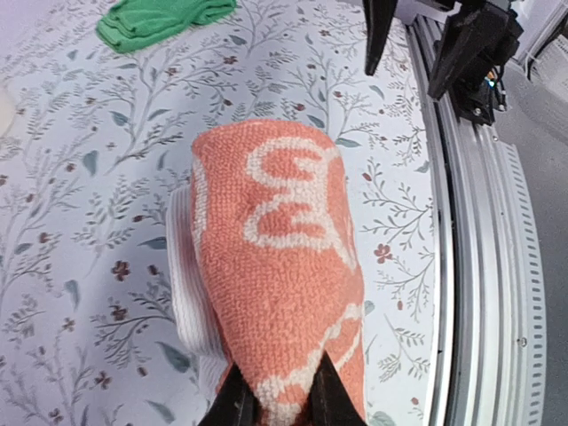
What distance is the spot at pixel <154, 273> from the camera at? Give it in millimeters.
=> 227
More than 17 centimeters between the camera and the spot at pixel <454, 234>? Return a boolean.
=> true
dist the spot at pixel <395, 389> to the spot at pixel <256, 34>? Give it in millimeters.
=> 453
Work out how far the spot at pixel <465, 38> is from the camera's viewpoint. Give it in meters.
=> 0.147
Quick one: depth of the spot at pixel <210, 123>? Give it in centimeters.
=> 29.9
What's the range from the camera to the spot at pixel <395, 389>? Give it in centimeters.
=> 20.7
